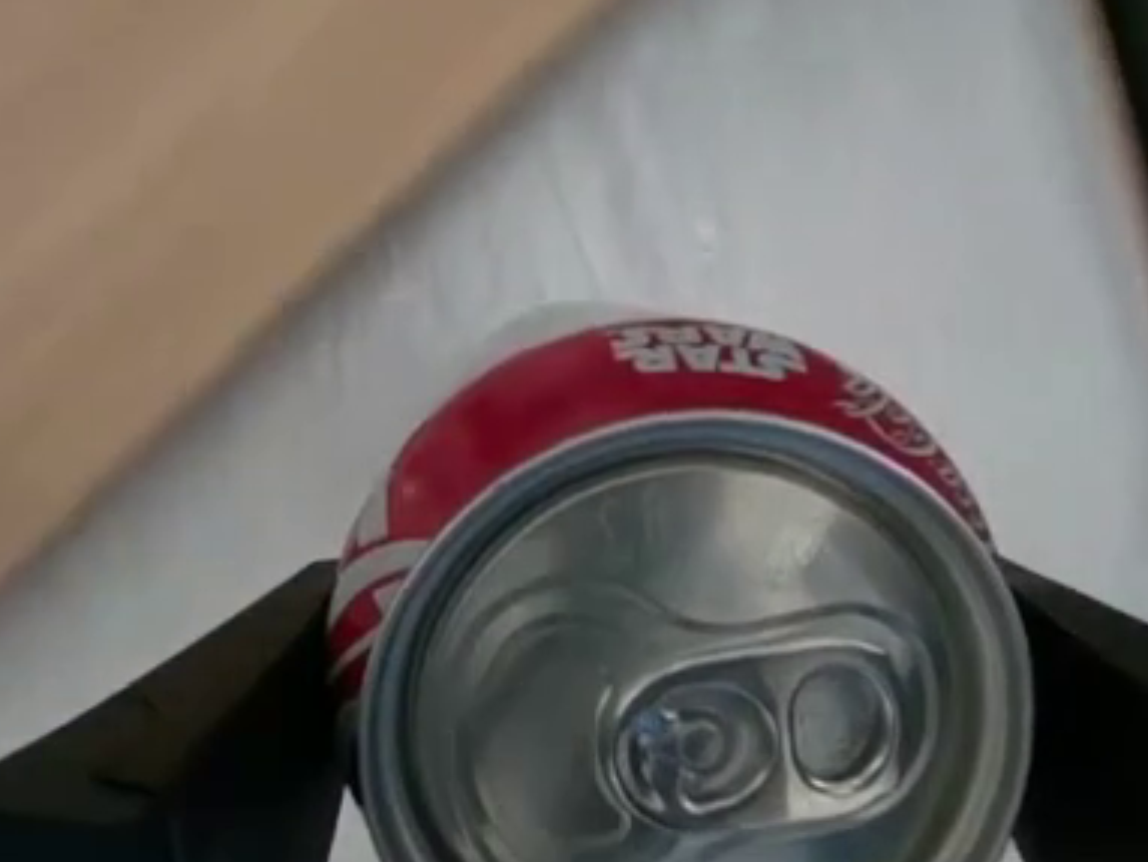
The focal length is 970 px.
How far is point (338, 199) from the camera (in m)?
0.245
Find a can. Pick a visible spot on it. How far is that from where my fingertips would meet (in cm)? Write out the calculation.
Where the fingertips would meet: at (654, 624), depth ≈ 10.9 cm
Can: at (680, 677), depth ≈ 8.3 cm
Ahead = object depth − fingertip depth = 8.3 − 10.9 = -2.6 cm
Right of the fingertips ≈ 0.0 cm
Down from the fingertips ≈ 0.0 cm
Straight-line distance = √(ahead² + right² + down²) = √((-2.6)² + 0.0² + 0.0²) = 2.6 cm
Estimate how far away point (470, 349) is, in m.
0.295
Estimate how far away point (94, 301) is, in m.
0.240
